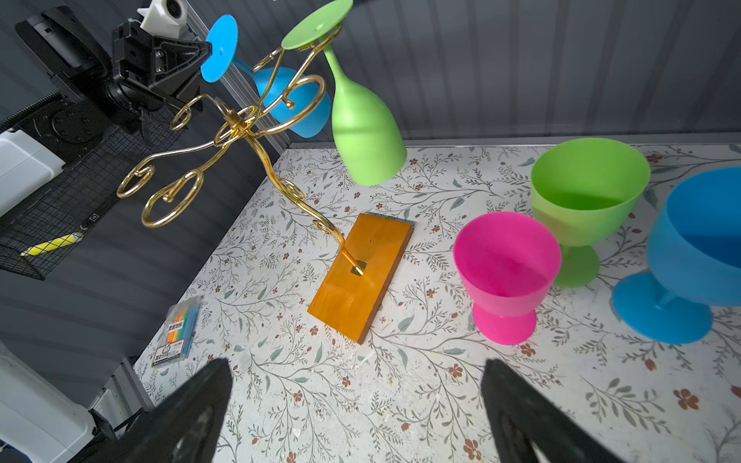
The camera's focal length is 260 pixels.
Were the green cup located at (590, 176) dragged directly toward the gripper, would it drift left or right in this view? left
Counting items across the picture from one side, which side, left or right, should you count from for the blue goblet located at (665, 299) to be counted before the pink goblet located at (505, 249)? right
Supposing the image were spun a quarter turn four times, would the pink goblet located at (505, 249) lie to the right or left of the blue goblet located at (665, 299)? left
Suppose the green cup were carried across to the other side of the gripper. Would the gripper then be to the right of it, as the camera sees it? yes
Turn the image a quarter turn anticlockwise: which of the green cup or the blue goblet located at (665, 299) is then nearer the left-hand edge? the green cup
